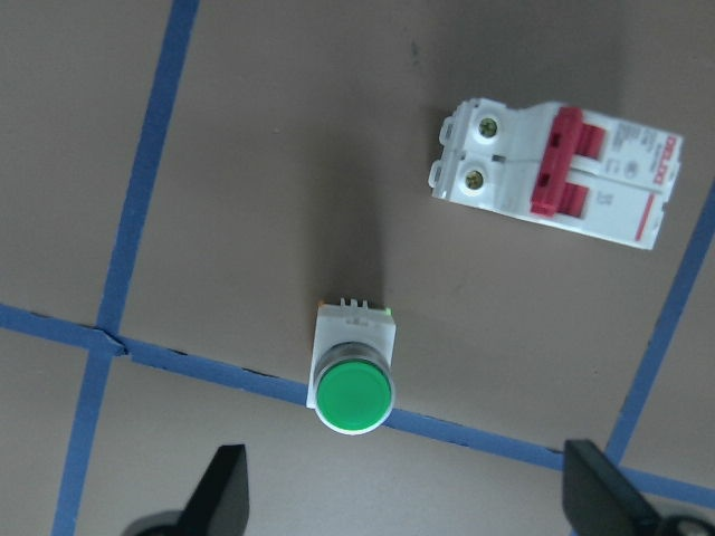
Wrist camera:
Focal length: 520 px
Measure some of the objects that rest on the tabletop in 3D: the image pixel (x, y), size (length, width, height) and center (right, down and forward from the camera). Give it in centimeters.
1. white circuit breaker: [578, 170]; [6.3, 3.5, 7.3]; [6.3, -3.4, 18.2] cm

